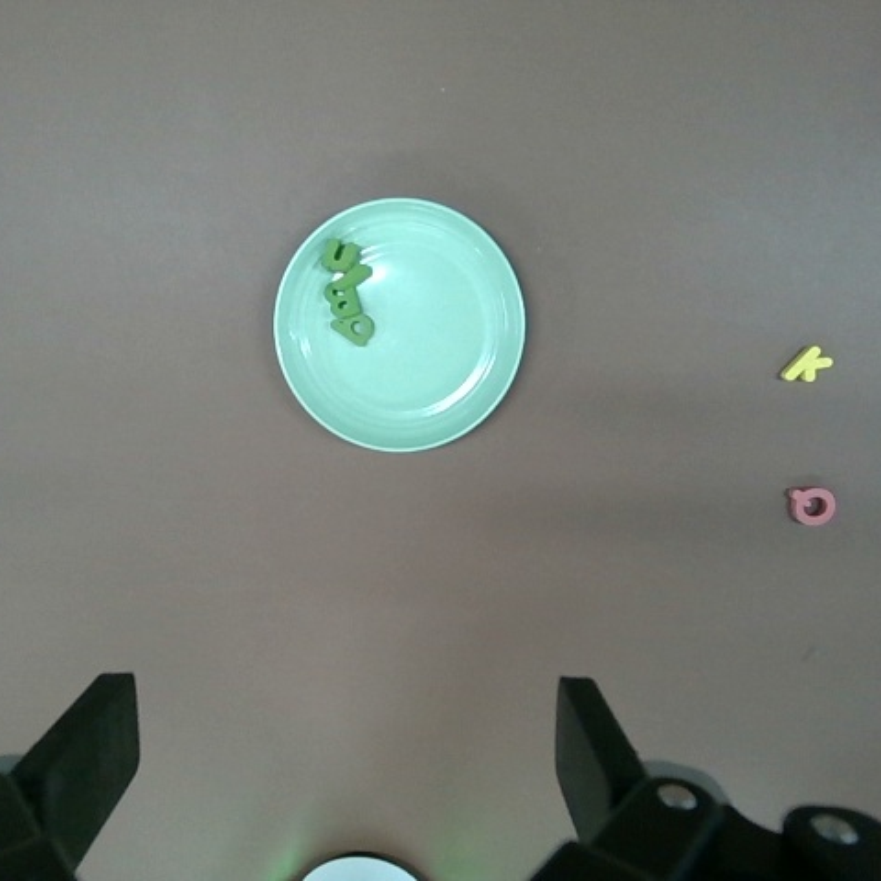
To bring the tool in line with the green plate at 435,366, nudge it right.
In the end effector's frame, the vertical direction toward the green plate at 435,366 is up.
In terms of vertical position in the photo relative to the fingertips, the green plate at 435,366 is further up.
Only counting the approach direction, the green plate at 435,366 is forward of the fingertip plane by 0.44 metres.
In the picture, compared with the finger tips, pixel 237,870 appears lower.
